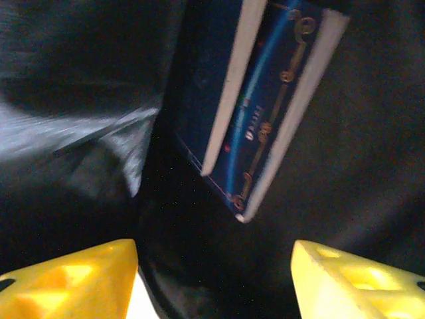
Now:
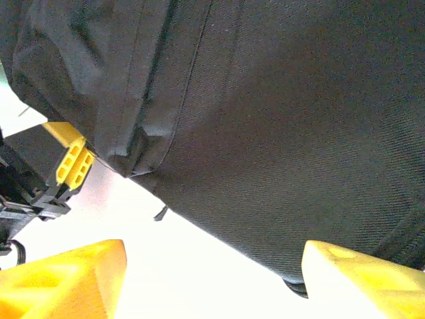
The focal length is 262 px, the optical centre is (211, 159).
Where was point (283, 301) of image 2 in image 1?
out of view
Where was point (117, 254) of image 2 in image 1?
on the gripper
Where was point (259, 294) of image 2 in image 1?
out of view
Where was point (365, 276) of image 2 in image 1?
on the gripper
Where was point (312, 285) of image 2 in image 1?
on the gripper
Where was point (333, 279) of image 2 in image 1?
on the gripper
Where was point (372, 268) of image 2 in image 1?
on the gripper
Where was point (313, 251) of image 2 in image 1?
on the gripper
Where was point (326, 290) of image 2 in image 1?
on the gripper
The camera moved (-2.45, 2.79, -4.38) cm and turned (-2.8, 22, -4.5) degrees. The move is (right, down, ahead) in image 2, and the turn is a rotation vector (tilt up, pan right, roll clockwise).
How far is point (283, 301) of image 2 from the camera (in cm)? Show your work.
Same point in image 1: out of view, so can't triangulate
Estimated depth ≈ 22.5 cm
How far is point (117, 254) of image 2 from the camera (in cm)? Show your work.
Same point in image 1: it moves with the camera, so can't triangulate
Estimated depth ≈ 8.7 cm
